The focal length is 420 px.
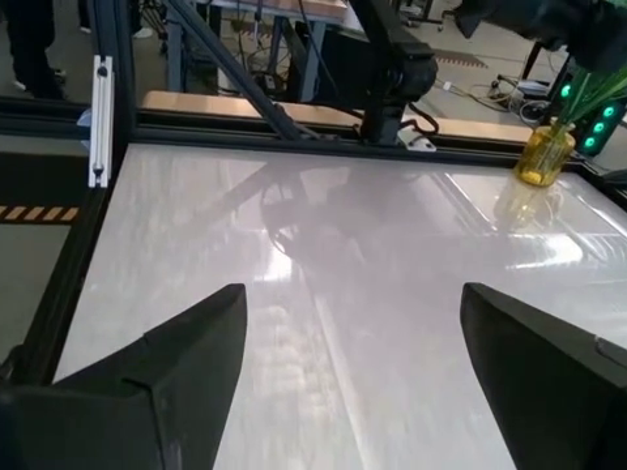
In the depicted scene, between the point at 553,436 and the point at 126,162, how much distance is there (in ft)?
1.74

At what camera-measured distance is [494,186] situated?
25.00 inches

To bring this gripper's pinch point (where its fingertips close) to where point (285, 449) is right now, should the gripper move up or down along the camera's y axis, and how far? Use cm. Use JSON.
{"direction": "down", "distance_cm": 12.2}

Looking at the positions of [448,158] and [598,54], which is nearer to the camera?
[598,54]

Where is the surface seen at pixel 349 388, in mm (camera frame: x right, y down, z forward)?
(27, 116, 321)

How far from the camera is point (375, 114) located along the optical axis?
0.61 m

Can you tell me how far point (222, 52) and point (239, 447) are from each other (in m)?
0.43

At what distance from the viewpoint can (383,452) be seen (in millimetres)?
287

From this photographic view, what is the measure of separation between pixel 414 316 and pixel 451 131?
472 mm

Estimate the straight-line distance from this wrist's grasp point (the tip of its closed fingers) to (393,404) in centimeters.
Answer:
24.0

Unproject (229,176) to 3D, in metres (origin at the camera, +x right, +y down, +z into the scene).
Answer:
(-0.105, -0.072, 0.528)

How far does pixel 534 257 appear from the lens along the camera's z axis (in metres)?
0.50

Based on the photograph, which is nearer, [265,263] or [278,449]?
[278,449]

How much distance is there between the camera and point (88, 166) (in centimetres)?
50.5

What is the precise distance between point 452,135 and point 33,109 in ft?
2.03

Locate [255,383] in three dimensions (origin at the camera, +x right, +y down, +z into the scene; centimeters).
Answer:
(-4.3, 10.9, 31.1)

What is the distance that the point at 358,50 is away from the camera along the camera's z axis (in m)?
2.47

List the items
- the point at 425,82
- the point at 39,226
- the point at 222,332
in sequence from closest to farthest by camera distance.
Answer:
the point at 222,332
the point at 425,82
the point at 39,226

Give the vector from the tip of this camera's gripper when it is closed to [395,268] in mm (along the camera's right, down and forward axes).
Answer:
(74, 17, 333)

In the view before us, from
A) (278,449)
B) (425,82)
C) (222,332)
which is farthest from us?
(425,82)

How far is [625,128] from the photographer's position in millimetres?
3421

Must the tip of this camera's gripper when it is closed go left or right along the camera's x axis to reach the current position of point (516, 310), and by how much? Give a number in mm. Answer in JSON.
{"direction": "right", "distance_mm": 30}

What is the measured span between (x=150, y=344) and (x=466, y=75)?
190.42 inches

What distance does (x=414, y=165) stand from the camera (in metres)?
0.64

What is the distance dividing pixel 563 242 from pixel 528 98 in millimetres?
3843

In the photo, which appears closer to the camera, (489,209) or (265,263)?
(265,263)

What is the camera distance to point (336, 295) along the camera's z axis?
0.40 metres
